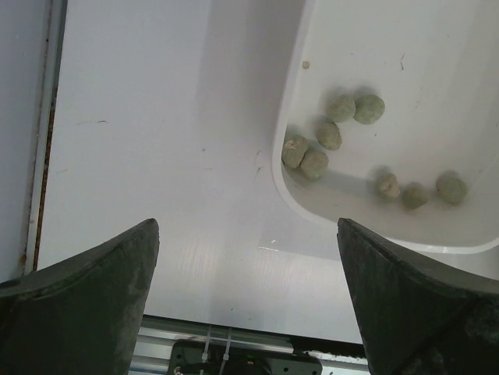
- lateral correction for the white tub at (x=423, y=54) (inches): 8 to the right
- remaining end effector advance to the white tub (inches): 10
